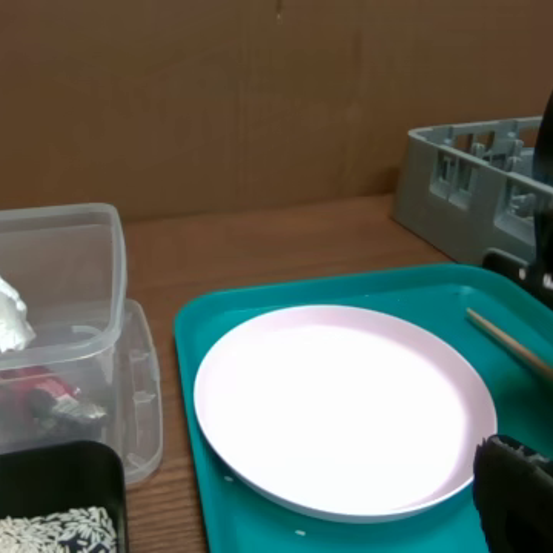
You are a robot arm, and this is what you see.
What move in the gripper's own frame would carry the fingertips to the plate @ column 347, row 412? 7.1 centimetres right, 14.9 centimetres down and 18.3 centimetres forward
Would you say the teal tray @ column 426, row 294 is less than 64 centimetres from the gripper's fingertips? yes
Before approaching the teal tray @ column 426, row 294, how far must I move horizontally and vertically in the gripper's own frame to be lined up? 17.1 centimetres right and 14.1 centimetres down
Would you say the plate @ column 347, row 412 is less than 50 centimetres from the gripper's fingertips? yes
